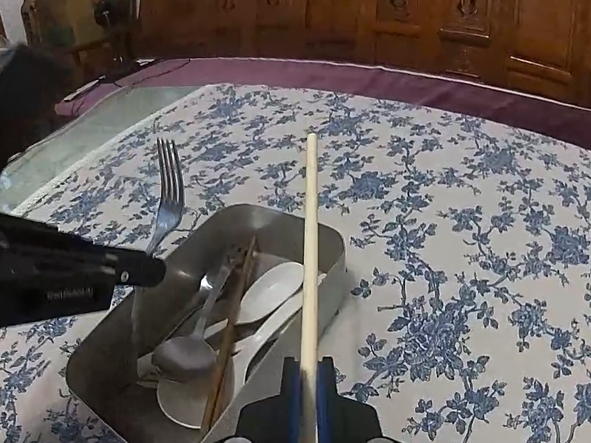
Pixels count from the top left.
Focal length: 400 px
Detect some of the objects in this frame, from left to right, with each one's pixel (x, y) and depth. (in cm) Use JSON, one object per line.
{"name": "metal spoon", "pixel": [147, 373], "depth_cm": 27.5}
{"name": "metal spoon", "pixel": [183, 358], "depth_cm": 24.9}
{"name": "white spoon", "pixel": [274, 287], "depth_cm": 30.3}

